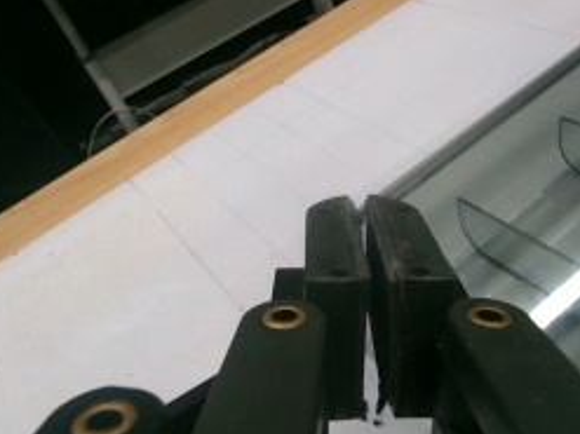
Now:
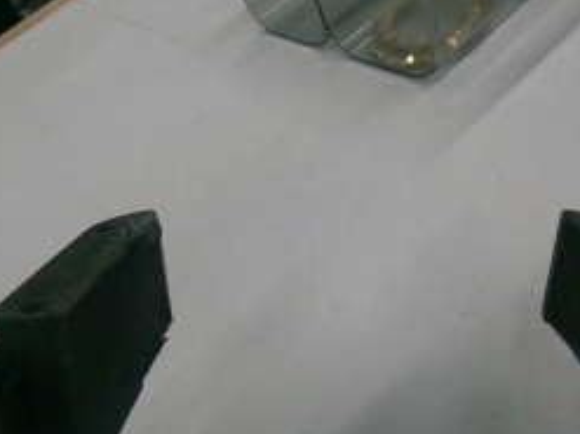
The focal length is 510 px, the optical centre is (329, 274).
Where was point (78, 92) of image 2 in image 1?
[118, 365]
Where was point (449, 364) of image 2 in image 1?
out of view
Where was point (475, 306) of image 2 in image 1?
out of view
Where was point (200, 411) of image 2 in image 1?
out of view
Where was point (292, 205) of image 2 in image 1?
out of view
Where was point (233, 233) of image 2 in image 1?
out of view
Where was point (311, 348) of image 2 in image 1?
out of view
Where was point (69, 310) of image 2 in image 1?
on the gripper
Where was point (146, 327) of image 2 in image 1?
on the gripper
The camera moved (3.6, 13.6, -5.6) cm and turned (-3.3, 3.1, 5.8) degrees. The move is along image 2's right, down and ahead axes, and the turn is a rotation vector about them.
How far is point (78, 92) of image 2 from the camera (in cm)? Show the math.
Match in image 1: (118, 365)
Lens distortion: small
Corrected for the turn = (118, 365) rotated by (3.3, -3.1, -5.8) degrees = (96, 359)
Parallax in y = 359 − 92 = 267 px
Pixels from centre = 359 − 274 = 85 px
Depth = (focal length × move down − pixels from centre × move ahead) / parallax = (510 × 13.6 − 85 × (-5.6)) / 267 = (6936 − (-476)) / 267 = 7412 / 267 = 27.8 cm
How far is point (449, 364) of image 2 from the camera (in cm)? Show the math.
Match in image 1: out of view, so can't triangulate
Estimated depth ≈ 12.5 cm
